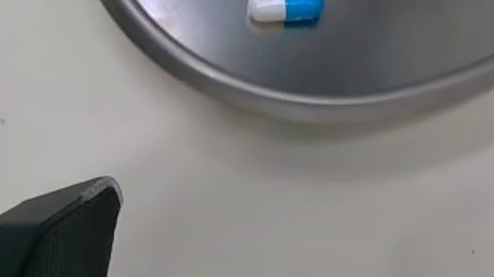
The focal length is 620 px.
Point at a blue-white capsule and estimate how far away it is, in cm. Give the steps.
Location: (288, 5)
Opposite edges: (247, 5), (323, 5)
Apparent size = 323 - 247 = 76 px
Actual size: about 2.1 cm
Depth = focal length * actual size / apparent size = 620 * 2.1 / 76 = 17.1 cm
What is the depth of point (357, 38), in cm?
17.0
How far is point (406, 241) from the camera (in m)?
0.149
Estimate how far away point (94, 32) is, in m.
0.163
